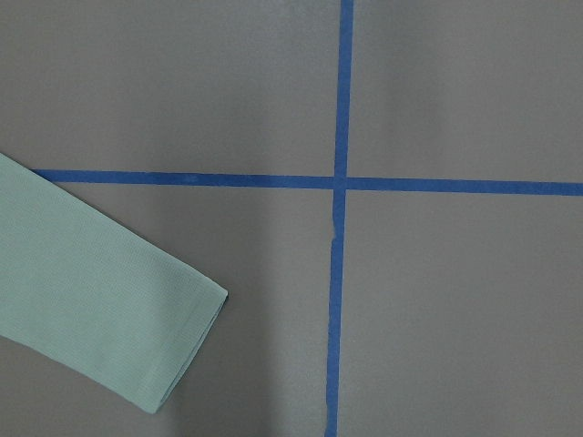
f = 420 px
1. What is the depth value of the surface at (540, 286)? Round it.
Around 13 in
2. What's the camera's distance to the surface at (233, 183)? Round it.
Around 13 in
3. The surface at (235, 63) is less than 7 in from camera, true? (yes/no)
No
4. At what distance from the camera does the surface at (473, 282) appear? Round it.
Around 13 in
